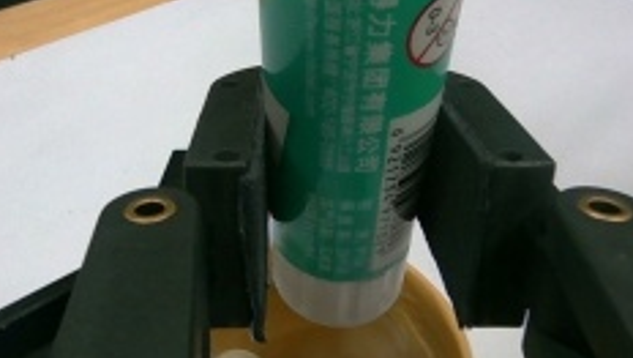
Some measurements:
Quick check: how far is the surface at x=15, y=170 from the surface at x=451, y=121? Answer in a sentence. The surface at x=15, y=170 and the surface at x=451, y=121 sit about 25.2 cm from each other.
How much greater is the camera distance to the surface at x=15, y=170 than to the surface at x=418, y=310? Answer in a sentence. The additional distance from the camera to the surface at x=15, y=170, beyond the surface at x=418, y=310, is 12.6 cm.
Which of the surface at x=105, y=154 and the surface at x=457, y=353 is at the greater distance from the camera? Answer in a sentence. From the camera's viewpoint, the farther of the surface at x=105, y=154 and the surface at x=457, y=353 is the surface at x=105, y=154.
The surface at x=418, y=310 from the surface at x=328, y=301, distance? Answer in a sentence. The direct distance between the surface at x=418, y=310 and the surface at x=328, y=301 works out to 5.4 cm.
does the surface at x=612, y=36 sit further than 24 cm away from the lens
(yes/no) yes
